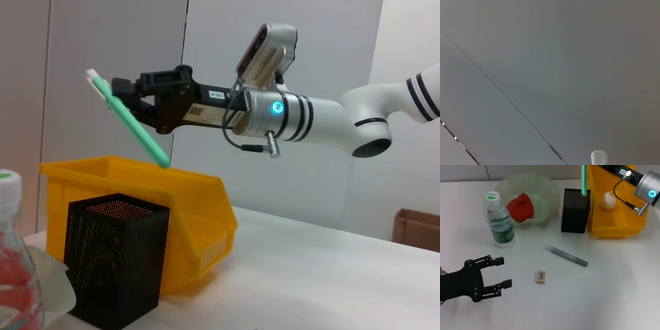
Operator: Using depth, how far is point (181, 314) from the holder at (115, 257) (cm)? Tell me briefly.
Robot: About 11.0cm.
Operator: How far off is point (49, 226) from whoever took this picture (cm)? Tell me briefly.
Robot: I'd say 52.4cm.
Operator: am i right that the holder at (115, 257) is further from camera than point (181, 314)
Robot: No
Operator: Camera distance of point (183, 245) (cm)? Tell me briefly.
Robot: Close to 44.5cm.
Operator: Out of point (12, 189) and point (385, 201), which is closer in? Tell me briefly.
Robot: Point (12, 189) is closer.
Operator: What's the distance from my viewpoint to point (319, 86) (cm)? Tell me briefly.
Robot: About 85.5cm.
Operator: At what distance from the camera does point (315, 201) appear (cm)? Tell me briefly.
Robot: Estimated at 88.6cm.
